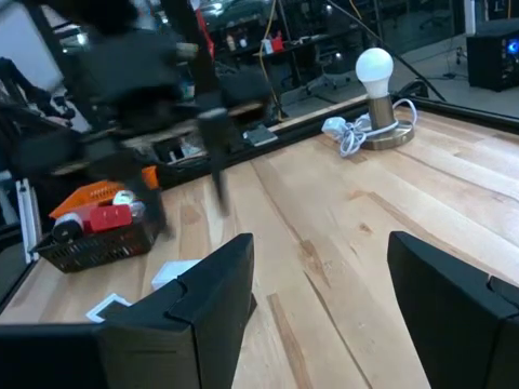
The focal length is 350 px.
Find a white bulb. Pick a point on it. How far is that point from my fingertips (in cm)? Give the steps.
Where the fingertips would meet: at (329, 251), depth ≈ 10.9 cm
White bulb: at (375, 61), depth ≈ 57.5 cm
Forward = object depth − fingertip depth = 57.5 − 10.9 = 46.6 cm
Right of the fingertips ≈ 12.0 cm
Down from the fingertips ≈ -23.2 cm
Total distance = √(forward² + right² + down²) = √(46.6² + 12.0² + (-23.2)²) = 53.4 cm
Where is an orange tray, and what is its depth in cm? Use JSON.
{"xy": [94, 193], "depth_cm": 62.5}
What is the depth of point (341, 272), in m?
0.34
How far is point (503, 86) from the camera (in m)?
3.09
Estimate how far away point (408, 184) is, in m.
0.46
